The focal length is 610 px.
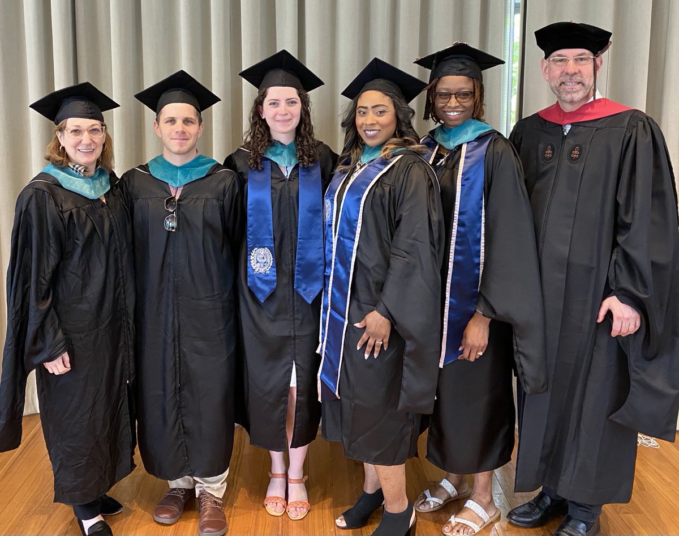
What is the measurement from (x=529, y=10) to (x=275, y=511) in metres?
2.82

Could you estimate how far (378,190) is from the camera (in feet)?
7.28

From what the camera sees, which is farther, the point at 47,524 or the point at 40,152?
the point at 40,152

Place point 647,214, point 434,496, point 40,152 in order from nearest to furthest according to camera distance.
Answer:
point 647,214 < point 434,496 < point 40,152

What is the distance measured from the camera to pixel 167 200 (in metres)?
2.43

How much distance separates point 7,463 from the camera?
3020 mm

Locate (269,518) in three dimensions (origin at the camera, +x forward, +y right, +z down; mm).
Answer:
(2641, -305, 1082)

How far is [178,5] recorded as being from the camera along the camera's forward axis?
10.5 ft

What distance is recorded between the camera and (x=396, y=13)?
3309 mm

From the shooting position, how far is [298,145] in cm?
255

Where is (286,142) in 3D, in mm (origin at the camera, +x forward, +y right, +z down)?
(2553, -224, -525)

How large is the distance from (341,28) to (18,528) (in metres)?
2.78

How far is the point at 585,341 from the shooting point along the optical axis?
2354mm

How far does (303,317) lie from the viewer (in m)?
2.55

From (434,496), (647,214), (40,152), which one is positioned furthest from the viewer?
(40,152)

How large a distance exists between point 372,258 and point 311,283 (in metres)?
0.39

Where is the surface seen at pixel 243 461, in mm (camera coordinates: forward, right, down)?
(3139, -497, 995)

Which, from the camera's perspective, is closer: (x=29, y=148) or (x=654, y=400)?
(x=654, y=400)

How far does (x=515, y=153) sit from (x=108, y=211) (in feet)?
5.19

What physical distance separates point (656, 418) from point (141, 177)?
2238 mm

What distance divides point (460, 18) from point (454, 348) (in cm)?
192

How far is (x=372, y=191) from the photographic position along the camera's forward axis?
223cm

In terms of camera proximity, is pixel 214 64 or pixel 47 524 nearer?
pixel 47 524
